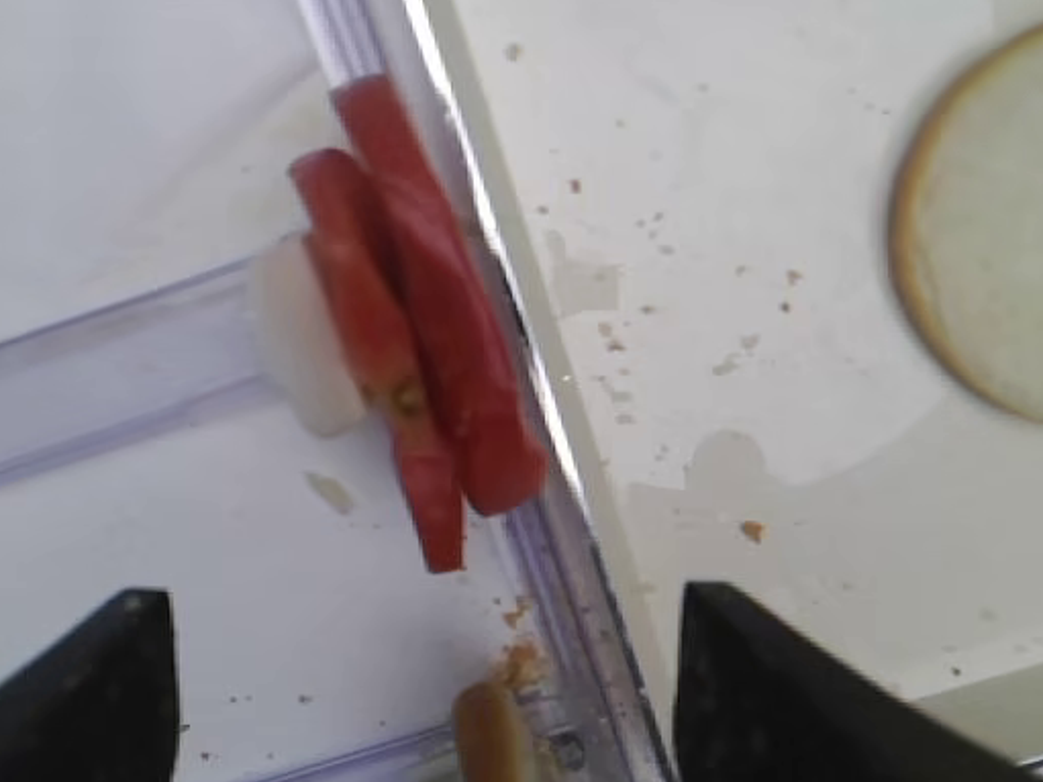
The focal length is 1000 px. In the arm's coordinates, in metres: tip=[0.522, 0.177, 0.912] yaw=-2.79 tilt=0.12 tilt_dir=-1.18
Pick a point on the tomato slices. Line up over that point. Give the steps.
Tomato slices: at (419, 391)
Going straight down, the gripper lands at: (423, 464)
Gap right in the picture: about -0.001 m
Gap up in the picture: about 0.015 m
Picture right, in the arm's axes = (cos(yaw), sin(yaw)) = (cos(-2.79), sin(-2.79)) = (-0.939, -0.344)
Picture up, in the arm's axes = (-sin(yaw), cos(yaw)) = (0.344, -0.939)
Move = gap right * picture right + gap up * picture up = -0.001 * (-0.939, -0.344) + 0.015 * (0.344, -0.939) = (0.006, -0.014) m
Goal = tip + move = (0.522, 0.177) + (0.006, -0.014) = (0.528, 0.163) m
Length of the move = sqrt(0.006^2 + (-0.014)^2) = 0.015 m
Lined up before the move (within 0.02 m)? 0.015 < 0.02, so yes
